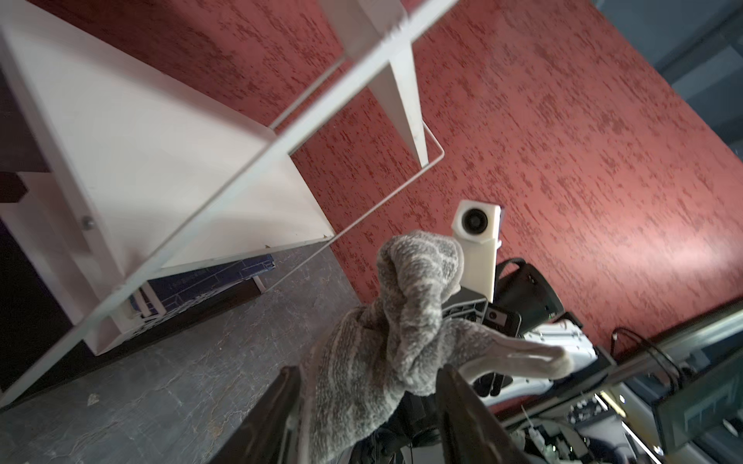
Is the cloth @ <401, 313> right of the gripper or left of it?
Right

Work out how far left or right the bookshelf @ <161, 153> is from the claw.
Left: 6.2 inches

How far should the fingers shift up or down, in the wrist frame, to be in line with the bookshelf @ <161, 153>?
Up: 1.9 inches

Along the approach axis, how far is the bookshelf @ <161, 153> ahead of the jaws?
Roughly 5.5 inches

